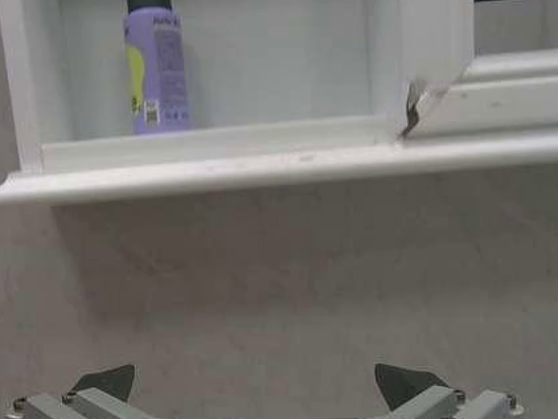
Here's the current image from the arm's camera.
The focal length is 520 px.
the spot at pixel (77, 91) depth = 44.8 centimetres
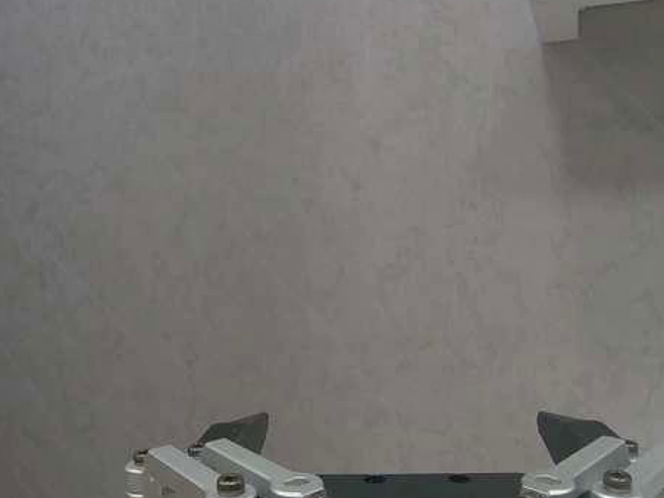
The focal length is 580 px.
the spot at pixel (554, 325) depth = 51.8 centimetres
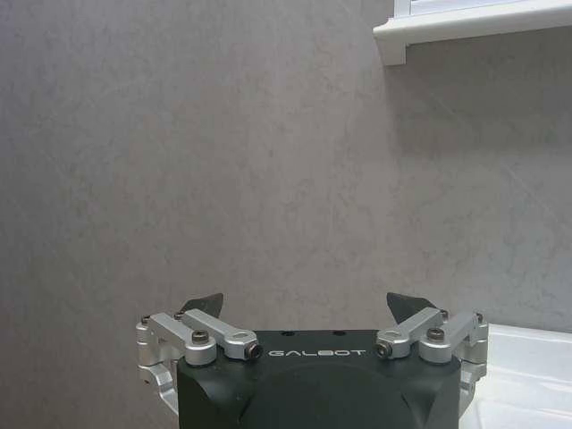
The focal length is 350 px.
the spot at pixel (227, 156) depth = 65.8 centimetres
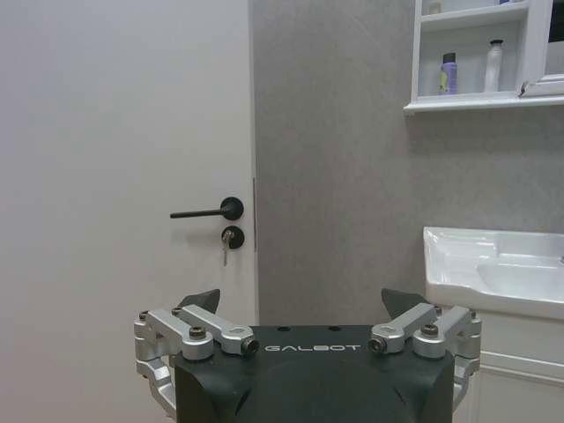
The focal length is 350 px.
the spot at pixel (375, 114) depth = 113.3 centimetres
